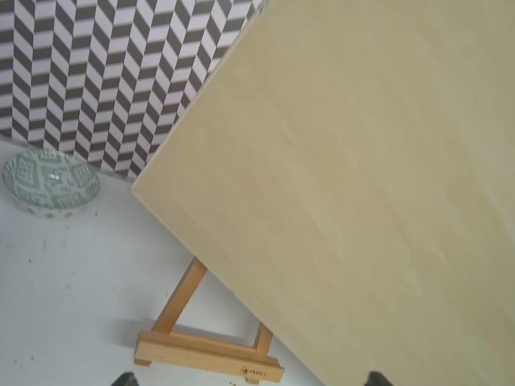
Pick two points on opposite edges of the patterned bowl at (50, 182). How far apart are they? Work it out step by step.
Physical size ≈ 11.0 cm
Opposite edges: (43, 216), (56, 151)
Apparent size = sqrt((56 - 43)^2 + (216 - 151)^2) = 66 px
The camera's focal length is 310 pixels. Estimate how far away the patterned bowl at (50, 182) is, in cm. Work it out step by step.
Depth = focal length * physical size / apparent size = 310 * 11.0 / 66 = 51.7 cm
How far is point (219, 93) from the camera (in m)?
0.210
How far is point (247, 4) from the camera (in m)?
0.464
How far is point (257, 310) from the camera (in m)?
0.303
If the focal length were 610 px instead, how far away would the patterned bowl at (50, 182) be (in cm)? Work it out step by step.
Depth = focal length * physical size / apparent size = 610 * 11.0 / 66 = 101.7 cm
